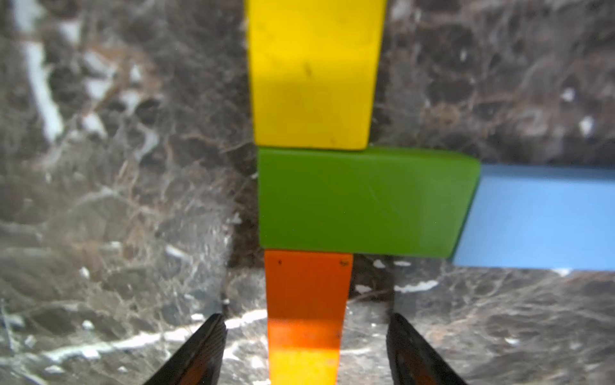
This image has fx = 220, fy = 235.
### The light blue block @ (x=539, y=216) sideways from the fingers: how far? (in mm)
66 mm to the right

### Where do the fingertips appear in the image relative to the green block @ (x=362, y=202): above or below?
below

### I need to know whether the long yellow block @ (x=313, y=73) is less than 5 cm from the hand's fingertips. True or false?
false

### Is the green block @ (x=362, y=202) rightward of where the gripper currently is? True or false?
true

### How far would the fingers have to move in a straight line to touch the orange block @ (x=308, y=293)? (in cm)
around 2.9 cm

